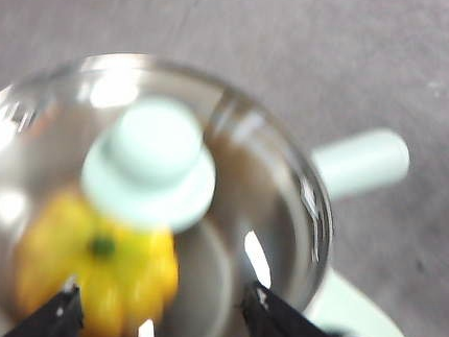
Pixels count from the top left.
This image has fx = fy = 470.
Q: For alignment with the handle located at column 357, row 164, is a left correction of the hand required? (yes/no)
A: no
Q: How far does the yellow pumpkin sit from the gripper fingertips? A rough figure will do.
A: The distance from the fingertips to the yellow pumpkin is 10 cm.
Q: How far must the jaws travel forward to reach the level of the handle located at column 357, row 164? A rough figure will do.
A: For the fingertips to be even with the handle located at column 357, row 164, the arm must advance 14 cm.
